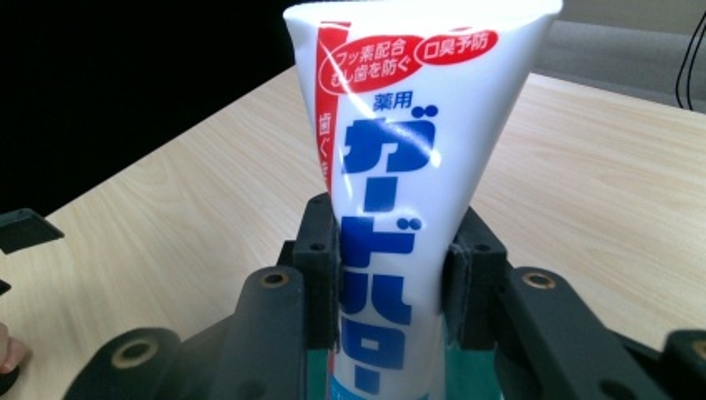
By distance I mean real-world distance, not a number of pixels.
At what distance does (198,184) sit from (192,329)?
163mm

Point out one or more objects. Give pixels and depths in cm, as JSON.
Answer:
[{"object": "tube", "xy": [400, 184], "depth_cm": 7.7}]

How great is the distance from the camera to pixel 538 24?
6.5 centimetres

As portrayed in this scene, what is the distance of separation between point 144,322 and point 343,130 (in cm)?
27.0

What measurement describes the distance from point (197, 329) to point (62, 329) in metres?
0.119

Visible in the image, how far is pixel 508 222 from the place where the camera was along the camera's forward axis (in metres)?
0.265

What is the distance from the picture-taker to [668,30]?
3.466 ft

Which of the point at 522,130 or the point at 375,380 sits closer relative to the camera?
the point at 375,380

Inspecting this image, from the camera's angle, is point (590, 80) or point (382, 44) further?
point (590, 80)

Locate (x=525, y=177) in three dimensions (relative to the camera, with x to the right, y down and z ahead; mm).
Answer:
(139, -18, 291)

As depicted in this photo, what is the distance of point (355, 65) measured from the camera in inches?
2.82

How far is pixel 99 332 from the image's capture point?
27.2 centimetres

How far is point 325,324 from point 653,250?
0.251 meters

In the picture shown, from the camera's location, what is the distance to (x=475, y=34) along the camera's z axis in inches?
2.54

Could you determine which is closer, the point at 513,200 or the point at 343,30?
the point at 343,30

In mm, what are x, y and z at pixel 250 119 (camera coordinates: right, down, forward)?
(-123, -97, 436)

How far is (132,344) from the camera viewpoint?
0.187ft

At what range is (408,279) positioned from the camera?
0.084m
